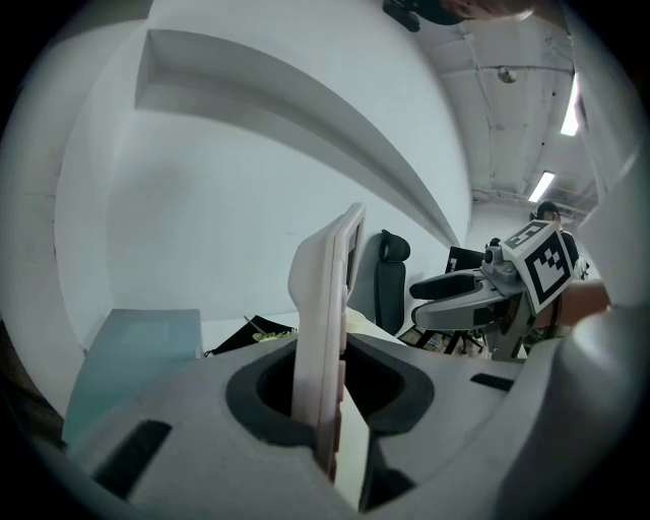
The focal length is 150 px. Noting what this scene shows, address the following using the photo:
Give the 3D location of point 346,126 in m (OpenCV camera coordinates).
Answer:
(0.079, -0.488, 0.466)

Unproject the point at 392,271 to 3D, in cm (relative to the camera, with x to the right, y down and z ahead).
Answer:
(37.0, 7.8, 80.8)

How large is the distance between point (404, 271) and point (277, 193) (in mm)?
892

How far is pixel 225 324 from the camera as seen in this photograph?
0.395 meters

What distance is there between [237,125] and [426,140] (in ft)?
3.303

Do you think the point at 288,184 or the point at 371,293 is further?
the point at 371,293

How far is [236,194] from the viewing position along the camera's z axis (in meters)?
0.388

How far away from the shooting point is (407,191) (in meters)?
0.948

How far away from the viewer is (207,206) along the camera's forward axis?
1.142 ft

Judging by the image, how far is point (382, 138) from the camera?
48.6 centimetres

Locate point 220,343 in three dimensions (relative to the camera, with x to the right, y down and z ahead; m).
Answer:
(-0.264, 0.218, 0.314)

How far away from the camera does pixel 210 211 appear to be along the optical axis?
35.7cm

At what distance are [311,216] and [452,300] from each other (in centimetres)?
50.8

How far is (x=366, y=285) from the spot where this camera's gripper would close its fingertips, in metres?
0.812

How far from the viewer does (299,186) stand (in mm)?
500

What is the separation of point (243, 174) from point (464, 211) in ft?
11.233

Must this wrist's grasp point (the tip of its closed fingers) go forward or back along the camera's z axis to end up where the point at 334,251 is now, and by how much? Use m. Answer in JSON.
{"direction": "back", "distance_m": 0.026}

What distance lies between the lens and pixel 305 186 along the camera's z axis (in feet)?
1.687

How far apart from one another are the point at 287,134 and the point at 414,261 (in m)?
1.357

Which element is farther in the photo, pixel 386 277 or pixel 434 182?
pixel 434 182

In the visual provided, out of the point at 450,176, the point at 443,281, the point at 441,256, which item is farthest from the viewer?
the point at 441,256

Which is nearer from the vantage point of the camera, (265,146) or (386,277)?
(265,146)

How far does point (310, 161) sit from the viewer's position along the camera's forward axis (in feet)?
1.641

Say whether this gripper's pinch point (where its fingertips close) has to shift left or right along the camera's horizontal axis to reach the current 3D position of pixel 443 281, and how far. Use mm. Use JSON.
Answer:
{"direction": "right", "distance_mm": 167}

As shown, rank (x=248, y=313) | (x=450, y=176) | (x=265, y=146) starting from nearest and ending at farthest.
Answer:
(x=265, y=146) → (x=248, y=313) → (x=450, y=176)

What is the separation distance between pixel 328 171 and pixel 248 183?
308 millimetres

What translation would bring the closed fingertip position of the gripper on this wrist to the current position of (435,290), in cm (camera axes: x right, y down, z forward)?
(15.9, -0.2, 9.3)
